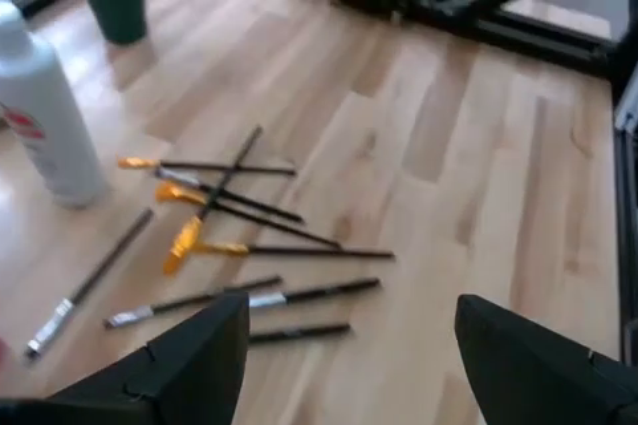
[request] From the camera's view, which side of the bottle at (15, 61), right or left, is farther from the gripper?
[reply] left
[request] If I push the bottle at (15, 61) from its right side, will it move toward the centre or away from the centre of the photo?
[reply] away from the centre
